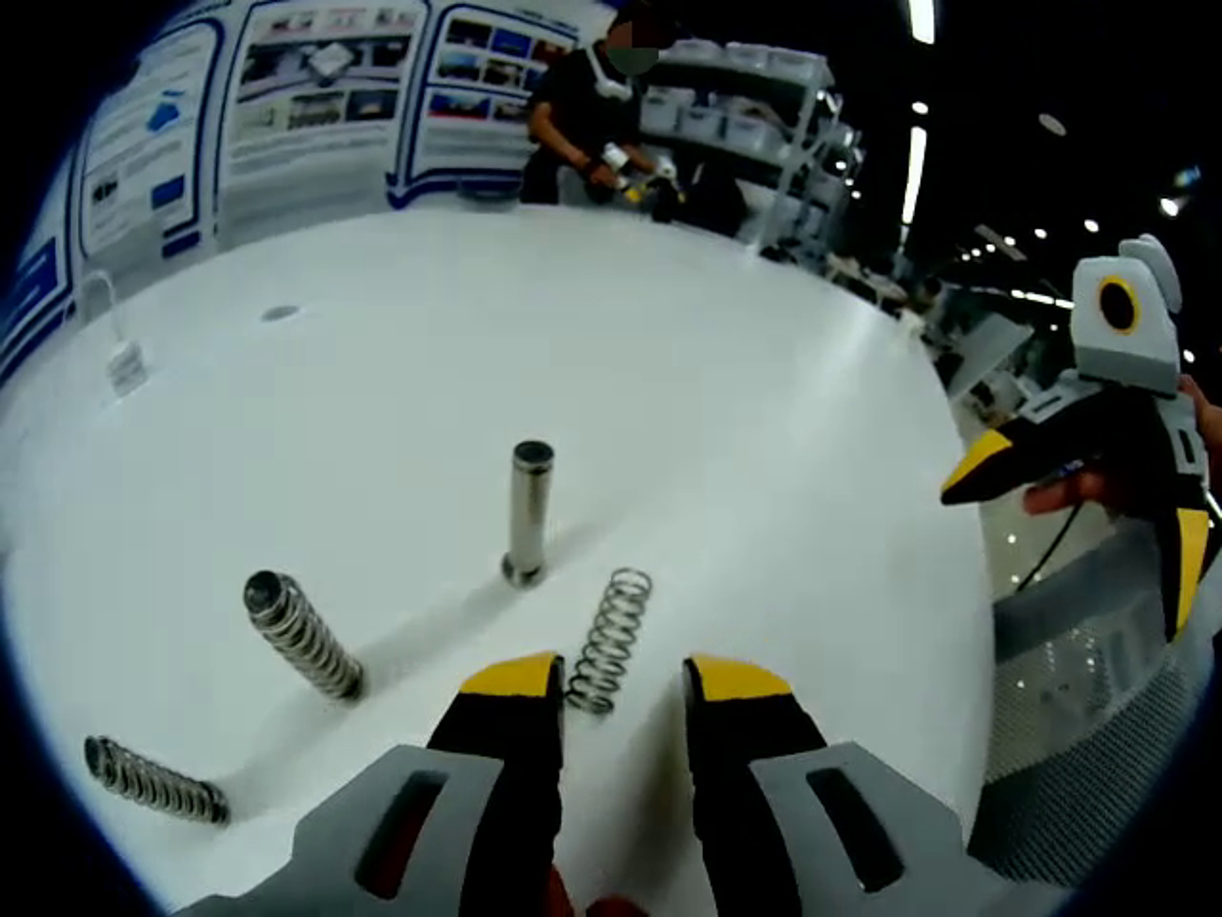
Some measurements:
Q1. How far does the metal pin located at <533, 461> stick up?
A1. Approx. 58 mm

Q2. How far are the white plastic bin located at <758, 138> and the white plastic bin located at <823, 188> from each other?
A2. Approx. 1077 mm

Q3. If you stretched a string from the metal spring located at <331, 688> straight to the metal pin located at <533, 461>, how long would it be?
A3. Approx. 93 mm

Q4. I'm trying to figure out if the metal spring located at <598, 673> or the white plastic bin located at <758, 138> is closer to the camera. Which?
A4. The metal spring

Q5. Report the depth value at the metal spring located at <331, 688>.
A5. Approx. 84 mm

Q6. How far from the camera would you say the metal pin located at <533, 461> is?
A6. Approx. 107 mm

